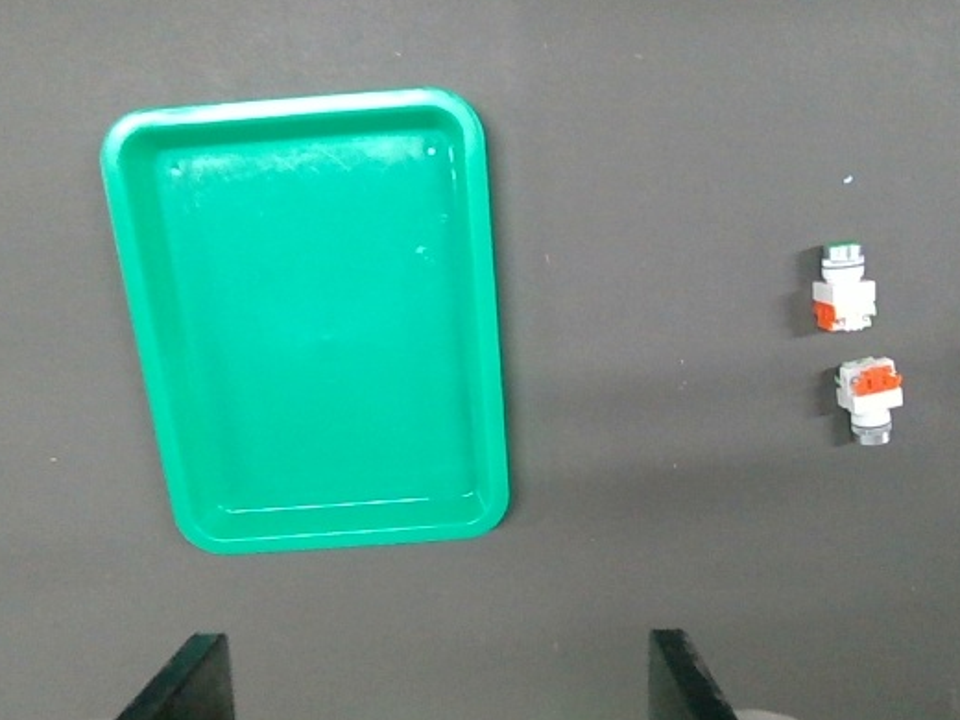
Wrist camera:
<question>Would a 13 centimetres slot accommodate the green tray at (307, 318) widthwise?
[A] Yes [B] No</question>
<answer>B</answer>
